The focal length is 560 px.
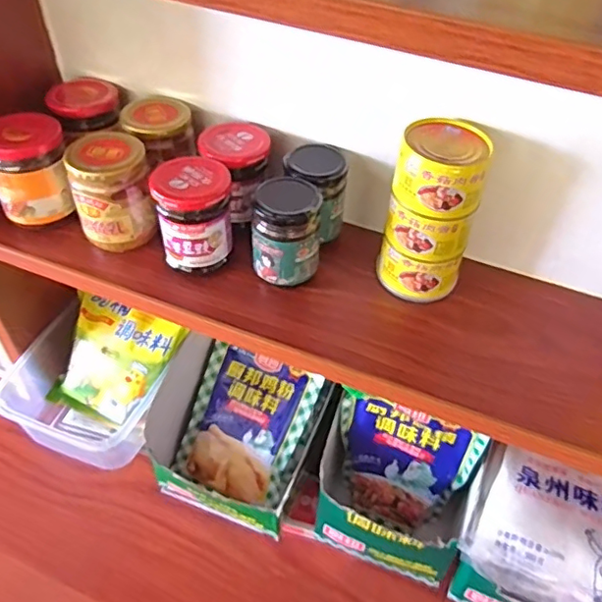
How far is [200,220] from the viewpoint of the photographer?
0.465 meters

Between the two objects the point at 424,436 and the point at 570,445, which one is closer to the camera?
the point at 570,445

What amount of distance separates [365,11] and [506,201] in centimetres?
28.1

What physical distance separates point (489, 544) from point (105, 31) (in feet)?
1.933

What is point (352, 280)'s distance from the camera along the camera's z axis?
514 millimetres

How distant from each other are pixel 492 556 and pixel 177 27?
557 mm

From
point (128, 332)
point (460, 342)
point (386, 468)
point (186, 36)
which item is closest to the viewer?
point (460, 342)

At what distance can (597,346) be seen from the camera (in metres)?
0.476

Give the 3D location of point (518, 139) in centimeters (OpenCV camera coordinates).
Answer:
(18.0, -13.4, 43.9)

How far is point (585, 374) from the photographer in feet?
1.472

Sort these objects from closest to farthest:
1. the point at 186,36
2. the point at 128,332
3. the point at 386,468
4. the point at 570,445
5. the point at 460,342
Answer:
the point at 570,445 → the point at 460,342 → the point at 186,36 → the point at 386,468 → the point at 128,332

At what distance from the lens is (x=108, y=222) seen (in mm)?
493

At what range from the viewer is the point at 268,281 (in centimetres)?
49.1

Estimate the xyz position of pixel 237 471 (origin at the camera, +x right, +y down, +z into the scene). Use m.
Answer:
(-0.068, 0.185, 0.639)

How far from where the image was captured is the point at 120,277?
532 mm

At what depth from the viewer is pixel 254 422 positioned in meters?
0.642

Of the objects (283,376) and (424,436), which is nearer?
(424,436)

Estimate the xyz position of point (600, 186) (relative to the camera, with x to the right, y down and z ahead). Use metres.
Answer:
(0.248, -0.095, 0.436)

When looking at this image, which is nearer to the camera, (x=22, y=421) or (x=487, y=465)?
(x=487, y=465)

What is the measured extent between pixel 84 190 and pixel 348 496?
16.78 inches

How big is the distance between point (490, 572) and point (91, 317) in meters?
0.507

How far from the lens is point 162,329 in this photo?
67.1 centimetres
